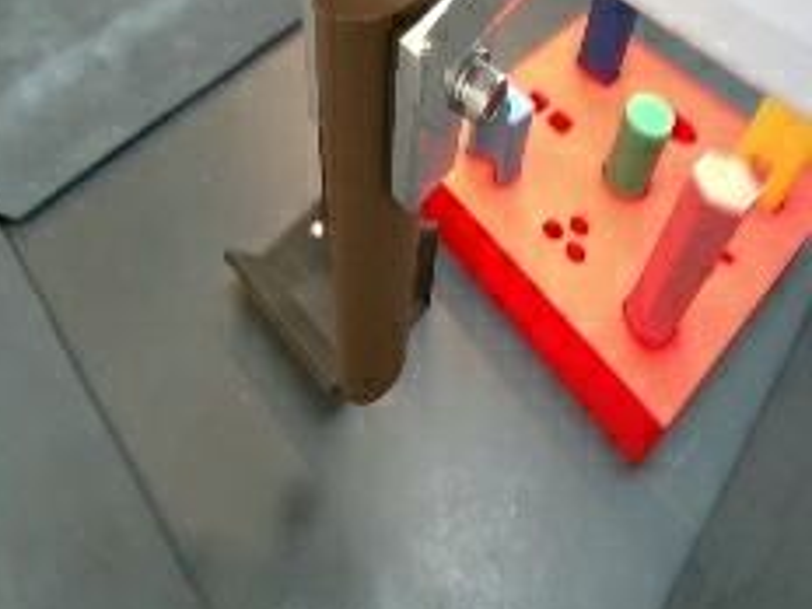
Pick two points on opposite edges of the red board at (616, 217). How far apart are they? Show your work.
Physical size ≈ 23.3 cm
Endpoints: (526, 330), (713, 99)
Size in the image = √((713 − 526)² + (330 − 99)²) = 297 px
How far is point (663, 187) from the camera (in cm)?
41.6
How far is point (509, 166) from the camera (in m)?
0.410
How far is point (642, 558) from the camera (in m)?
0.338
